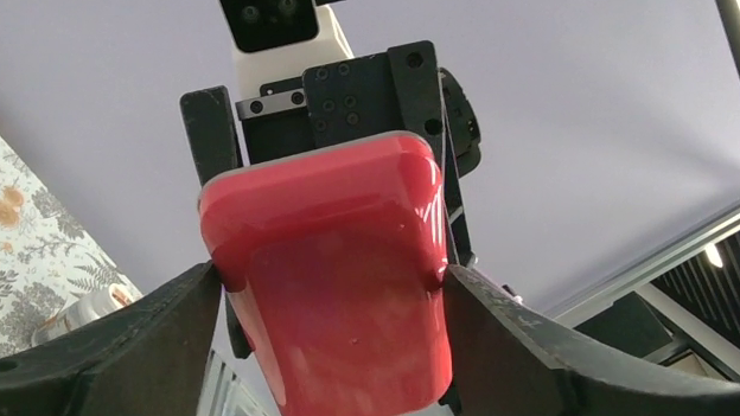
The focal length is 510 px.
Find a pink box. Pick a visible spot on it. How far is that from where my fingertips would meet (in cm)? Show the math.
Where the fingertips would meet: pixel (328, 274), depth ≈ 14.9 cm
Pink box: pixel (329, 276), depth ≈ 14.5 cm
Forward = object depth − fingertip depth = 14.5 − 14.9 = -0.4 cm
Right of the fingertips ≈ 0.0 cm
Down from the fingertips ≈ 0.0 cm
Straight-line distance = √(forward² + right² + down²) = √((-0.4)² + 0.0² + 0.0²) = 0.4 cm
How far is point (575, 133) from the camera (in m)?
0.787
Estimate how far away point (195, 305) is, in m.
0.123
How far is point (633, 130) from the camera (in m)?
0.789
